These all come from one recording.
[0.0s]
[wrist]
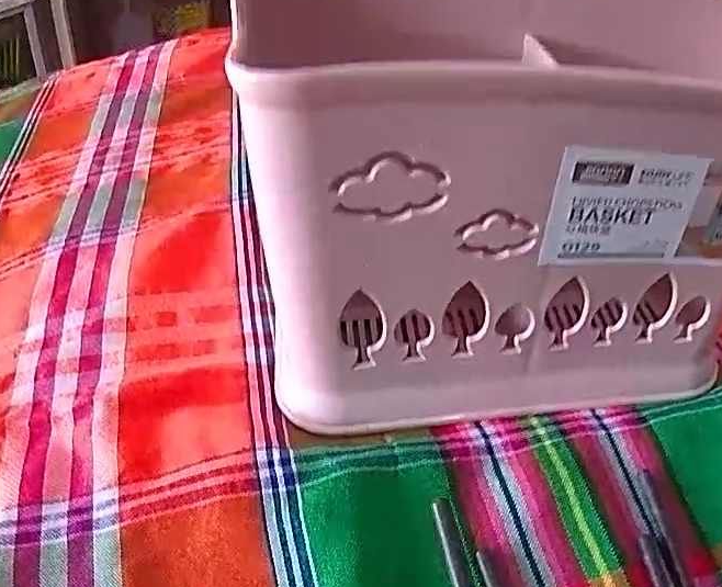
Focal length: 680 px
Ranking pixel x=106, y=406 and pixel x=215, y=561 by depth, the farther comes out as pixel x=106, y=406.
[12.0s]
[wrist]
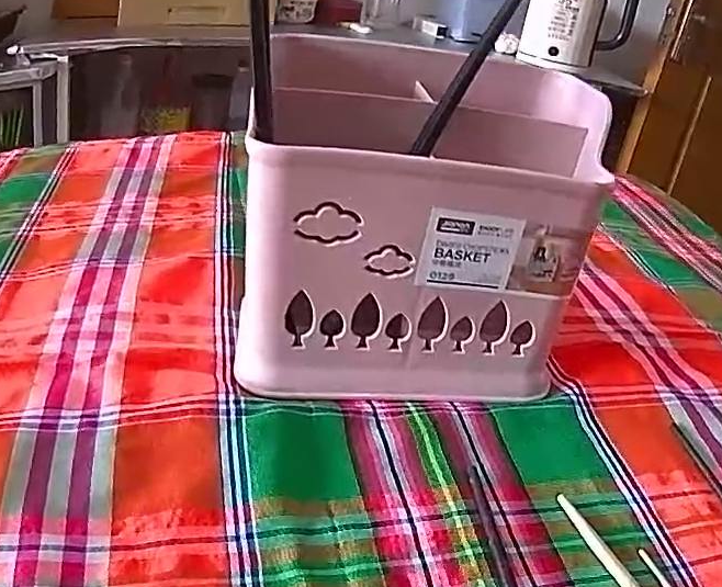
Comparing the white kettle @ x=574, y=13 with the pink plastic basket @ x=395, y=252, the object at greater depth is the white kettle.
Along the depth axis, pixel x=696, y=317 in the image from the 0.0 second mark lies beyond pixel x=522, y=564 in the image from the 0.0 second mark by 28 mm.
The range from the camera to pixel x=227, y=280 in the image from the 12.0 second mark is 367 mm.
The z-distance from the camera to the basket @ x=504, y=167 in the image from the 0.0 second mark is 148 mm.
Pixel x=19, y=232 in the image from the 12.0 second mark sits 414 mm from the camera.
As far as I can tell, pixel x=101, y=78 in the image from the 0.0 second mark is 429 mm from the camera.
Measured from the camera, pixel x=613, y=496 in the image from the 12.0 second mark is 252 mm away.
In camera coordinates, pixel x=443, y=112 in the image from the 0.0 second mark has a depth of 138 mm.
